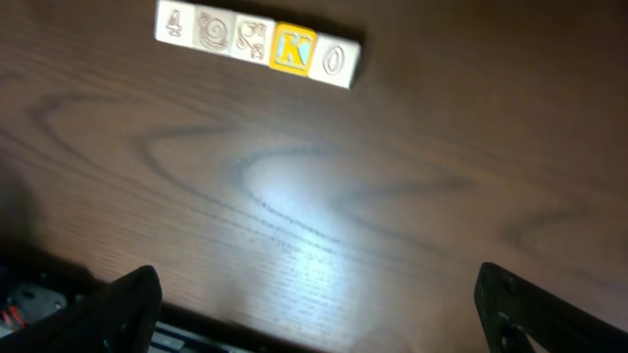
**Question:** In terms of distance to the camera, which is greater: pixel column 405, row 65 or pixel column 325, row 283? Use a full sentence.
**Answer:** Checking pixel column 405, row 65 against pixel column 325, row 283, the farther from the camera turns out to be pixel column 325, row 283.

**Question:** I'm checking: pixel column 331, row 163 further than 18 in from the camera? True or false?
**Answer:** False.

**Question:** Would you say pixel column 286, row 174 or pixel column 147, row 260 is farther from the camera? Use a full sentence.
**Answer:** Of pixel column 286, row 174 and pixel column 147, row 260, the camera is farther from pixel column 147, row 260.

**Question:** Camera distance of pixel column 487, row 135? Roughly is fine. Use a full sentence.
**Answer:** The camera is separated from pixel column 487, row 135 by 9 in.

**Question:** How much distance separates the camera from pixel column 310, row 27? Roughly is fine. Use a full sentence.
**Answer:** As far as I can tell, pixel column 310, row 27 is 10 in from the camera.

